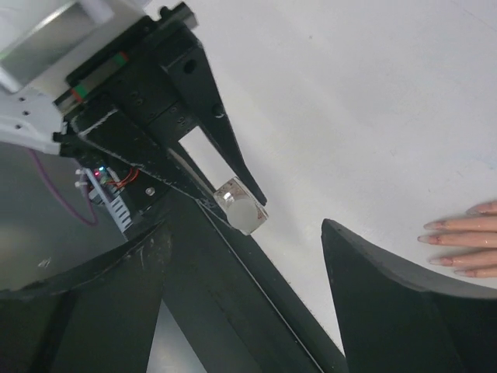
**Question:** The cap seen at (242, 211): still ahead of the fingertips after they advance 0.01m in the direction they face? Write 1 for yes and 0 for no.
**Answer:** 1

